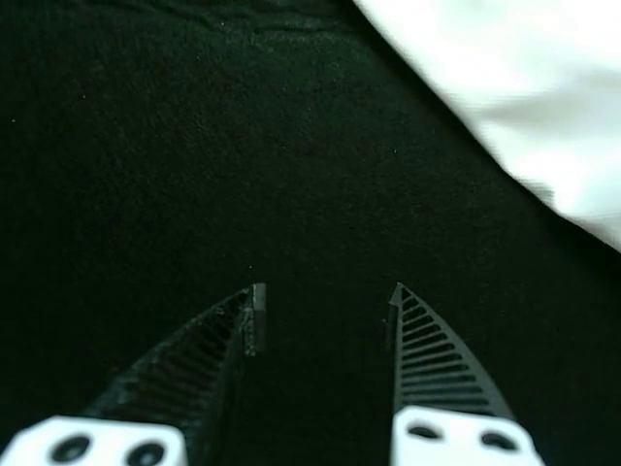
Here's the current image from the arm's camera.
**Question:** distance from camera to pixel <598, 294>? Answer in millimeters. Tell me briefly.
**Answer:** The camera is 196 millimetres from pixel <598, 294>.

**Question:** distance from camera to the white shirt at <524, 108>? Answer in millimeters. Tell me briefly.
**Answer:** The camera is 200 millimetres from the white shirt at <524, 108>.

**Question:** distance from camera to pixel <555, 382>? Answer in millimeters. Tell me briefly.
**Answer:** The camera is 199 millimetres from pixel <555, 382>.

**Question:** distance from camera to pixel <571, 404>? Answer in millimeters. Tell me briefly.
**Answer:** The camera is 199 millimetres from pixel <571, 404>.

